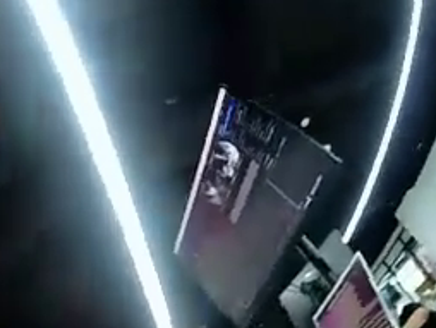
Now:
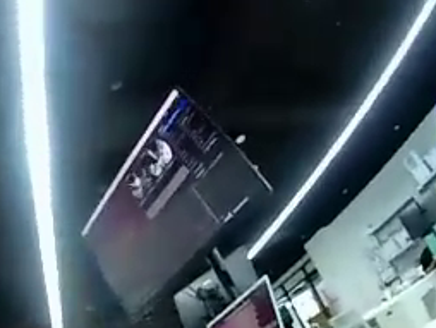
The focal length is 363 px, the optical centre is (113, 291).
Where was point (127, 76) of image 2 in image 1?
[178, 88]
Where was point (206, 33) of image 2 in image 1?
[237, 24]
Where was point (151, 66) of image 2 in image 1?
[196, 71]
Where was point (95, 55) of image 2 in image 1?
[140, 76]
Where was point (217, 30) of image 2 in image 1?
[245, 18]
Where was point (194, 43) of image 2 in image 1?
[230, 38]
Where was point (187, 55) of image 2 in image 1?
[227, 52]
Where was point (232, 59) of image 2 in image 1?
[270, 43]
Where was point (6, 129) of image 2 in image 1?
[77, 168]
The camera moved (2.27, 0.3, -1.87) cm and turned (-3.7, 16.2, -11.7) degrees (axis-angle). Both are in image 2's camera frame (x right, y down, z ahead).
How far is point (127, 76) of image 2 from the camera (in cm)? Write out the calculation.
Same point in image 1: (178, 88)
Lens distortion: too large to triangulate
Depth ≈ 227.8 cm
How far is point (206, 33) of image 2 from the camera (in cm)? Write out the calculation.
Same point in image 1: (237, 24)
Lens distortion: too large to triangulate
Depth ≈ 208.1 cm
